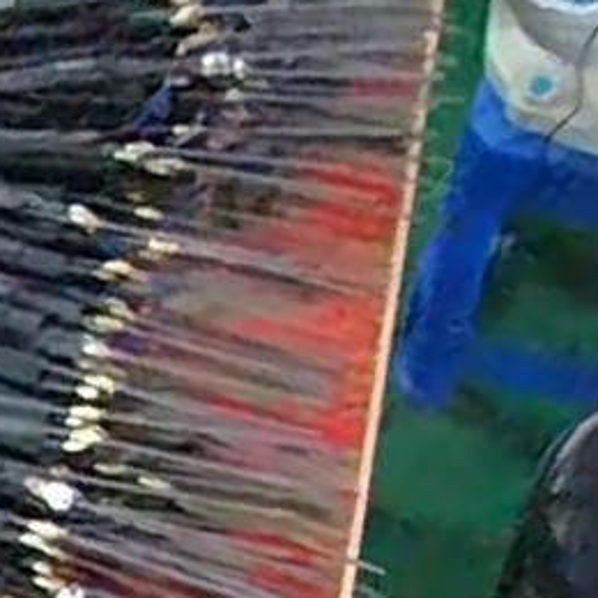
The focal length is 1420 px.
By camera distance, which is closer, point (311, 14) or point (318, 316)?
point (318, 316)

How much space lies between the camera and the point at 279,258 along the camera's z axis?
1018 mm

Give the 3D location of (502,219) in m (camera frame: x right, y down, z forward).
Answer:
(0.212, -0.083, 1.493)

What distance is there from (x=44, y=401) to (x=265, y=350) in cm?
15.4

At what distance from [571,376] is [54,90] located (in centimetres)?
81.7

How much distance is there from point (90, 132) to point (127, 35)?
7.8 cm

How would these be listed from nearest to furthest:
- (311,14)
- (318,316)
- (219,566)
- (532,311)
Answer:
(219,566) < (318,316) < (311,14) < (532,311)

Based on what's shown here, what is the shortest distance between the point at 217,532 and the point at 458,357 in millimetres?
796

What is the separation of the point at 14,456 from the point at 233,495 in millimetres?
139

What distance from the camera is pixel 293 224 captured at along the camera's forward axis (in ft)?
3.406

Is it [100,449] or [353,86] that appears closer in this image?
[100,449]

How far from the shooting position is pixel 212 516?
0.881 meters

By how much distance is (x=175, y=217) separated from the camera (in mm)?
1018

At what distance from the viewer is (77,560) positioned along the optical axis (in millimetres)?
861

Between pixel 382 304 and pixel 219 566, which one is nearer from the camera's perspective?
pixel 219 566

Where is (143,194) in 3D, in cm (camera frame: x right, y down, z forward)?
(-11.2, -7.6, 102.2)

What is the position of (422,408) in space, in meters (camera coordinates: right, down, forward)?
(0.145, 0.129, 1.679)

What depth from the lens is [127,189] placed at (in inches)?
40.27

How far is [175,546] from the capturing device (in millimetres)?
873

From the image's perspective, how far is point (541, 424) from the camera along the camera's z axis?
5.504 feet

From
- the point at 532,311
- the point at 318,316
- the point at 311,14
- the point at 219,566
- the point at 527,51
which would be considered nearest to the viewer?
the point at 219,566

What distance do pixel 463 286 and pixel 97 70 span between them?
64.6cm

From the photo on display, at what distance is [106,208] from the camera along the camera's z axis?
3.325 feet
